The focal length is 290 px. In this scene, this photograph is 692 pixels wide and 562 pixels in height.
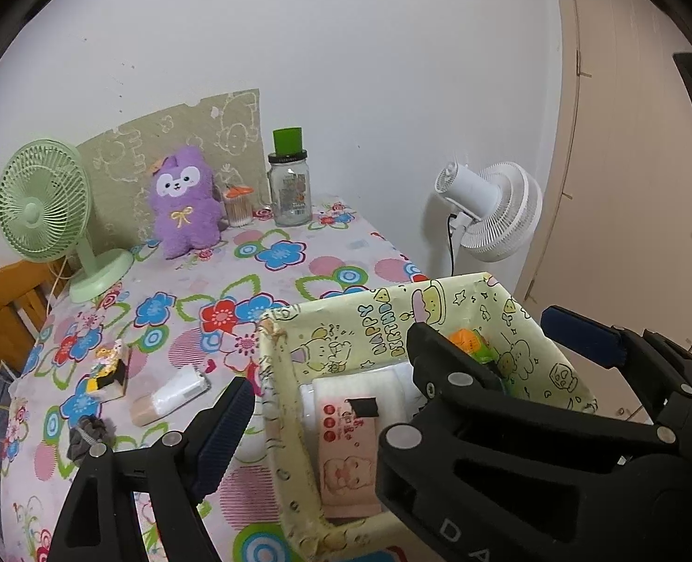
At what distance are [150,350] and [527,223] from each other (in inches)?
29.52

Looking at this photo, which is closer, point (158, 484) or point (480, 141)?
point (158, 484)

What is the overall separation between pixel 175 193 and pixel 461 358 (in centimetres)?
53.4

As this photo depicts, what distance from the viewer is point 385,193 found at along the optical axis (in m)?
0.74

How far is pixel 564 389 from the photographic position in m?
0.14

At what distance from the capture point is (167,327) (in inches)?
12.63

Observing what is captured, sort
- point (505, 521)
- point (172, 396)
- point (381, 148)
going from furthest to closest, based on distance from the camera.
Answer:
point (381, 148) > point (172, 396) > point (505, 521)

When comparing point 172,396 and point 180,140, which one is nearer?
point 172,396

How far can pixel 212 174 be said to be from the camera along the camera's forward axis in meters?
0.55

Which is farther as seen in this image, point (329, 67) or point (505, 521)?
point (329, 67)

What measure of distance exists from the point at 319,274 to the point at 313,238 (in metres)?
0.11

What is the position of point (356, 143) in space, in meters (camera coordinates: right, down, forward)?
(0.024, -0.332, 0.635)

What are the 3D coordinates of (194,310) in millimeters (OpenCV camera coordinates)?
(-205, 36, 348)

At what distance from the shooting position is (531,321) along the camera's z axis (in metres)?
0.18

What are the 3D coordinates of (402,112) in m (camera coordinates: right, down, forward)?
(0.140, -0.428, 0.626)

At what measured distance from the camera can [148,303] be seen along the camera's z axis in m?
0.36

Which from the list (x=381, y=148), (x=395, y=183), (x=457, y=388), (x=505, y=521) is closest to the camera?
(x=505, y=521)

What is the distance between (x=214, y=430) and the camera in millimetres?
76

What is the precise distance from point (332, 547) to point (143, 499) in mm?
200

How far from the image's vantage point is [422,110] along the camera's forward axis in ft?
2.09

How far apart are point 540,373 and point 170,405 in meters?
0.32

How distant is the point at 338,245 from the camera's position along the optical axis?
0.47 metres

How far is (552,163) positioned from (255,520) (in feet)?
4.23
